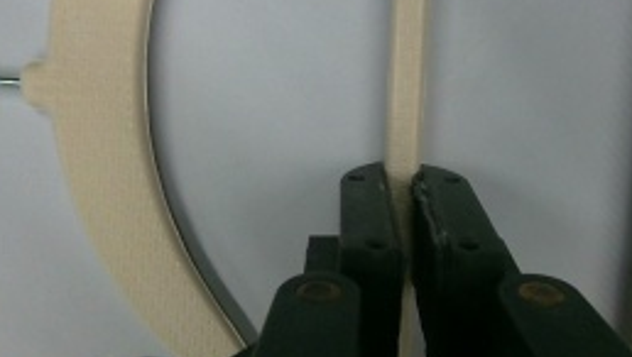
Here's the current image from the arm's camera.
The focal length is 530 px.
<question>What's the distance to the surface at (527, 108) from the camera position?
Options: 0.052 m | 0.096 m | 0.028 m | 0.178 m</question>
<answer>0.096 m</answer>
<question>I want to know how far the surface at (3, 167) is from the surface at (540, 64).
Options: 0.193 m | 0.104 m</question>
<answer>0.104 m</answer>
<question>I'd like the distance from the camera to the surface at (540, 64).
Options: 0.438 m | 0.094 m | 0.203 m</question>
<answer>0.094 m</answer>
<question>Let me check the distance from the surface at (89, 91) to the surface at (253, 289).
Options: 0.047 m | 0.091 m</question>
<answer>0.047 m</answer>
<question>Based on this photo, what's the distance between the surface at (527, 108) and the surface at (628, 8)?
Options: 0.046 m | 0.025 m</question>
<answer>0.025 m</answer>
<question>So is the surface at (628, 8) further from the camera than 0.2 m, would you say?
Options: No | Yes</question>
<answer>No</answer>
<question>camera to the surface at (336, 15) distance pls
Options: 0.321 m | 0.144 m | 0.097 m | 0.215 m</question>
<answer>0.097 m</answer>
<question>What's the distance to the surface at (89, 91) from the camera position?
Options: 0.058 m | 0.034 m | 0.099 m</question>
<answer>0.099 m</answer>
